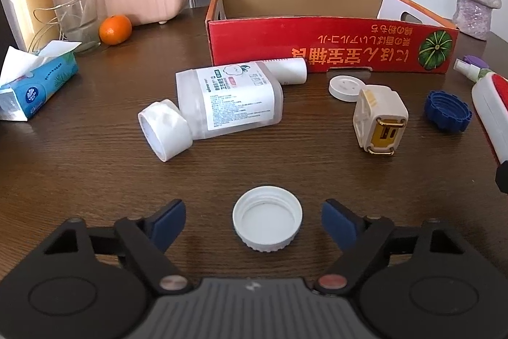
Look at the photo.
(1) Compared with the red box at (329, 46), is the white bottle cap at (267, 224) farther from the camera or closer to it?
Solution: closer
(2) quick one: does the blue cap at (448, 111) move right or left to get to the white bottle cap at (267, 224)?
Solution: left
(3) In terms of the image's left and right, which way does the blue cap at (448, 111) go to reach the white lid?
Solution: left
